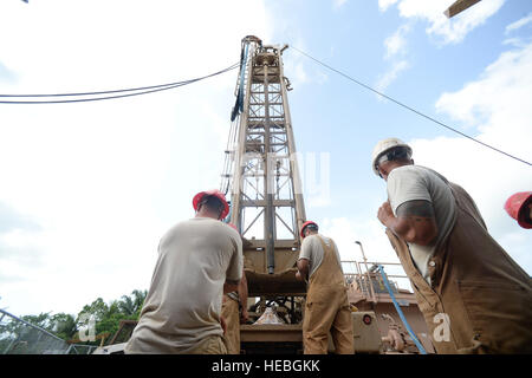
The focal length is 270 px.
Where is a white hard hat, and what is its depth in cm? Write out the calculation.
Position in the image: (384, 149)
Edges: (371, 161), (402, 141)
Size in the image = sqrt((402 - 371)^2 + (161 - 141)^2) = 37 px
Actual size ≈ 24.5 cm
Depth = focal length * actual size / size in the image = 270 * 24.5 / 37 = 178.8 cm
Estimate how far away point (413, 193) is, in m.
1.398
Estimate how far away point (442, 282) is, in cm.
132.4
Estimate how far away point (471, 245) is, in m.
1.299
